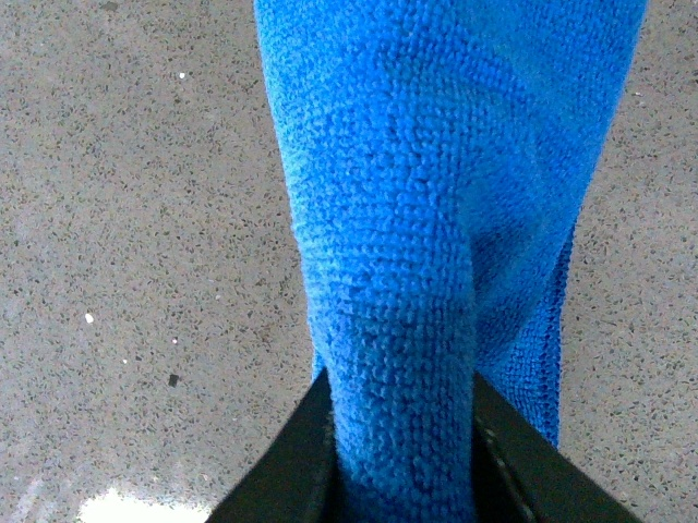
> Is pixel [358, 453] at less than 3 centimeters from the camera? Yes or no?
No
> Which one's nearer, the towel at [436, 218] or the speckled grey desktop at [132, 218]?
towel
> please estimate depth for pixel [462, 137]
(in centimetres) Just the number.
7.1
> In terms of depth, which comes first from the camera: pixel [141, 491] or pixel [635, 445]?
pixel [635, 445]
